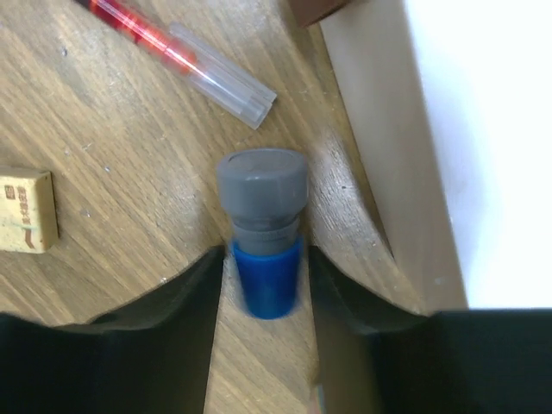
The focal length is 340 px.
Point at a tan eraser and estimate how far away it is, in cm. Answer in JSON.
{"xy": [28, 209], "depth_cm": 12.9}
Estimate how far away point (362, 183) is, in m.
0.143
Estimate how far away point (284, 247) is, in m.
0.124
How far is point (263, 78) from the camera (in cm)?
12.6
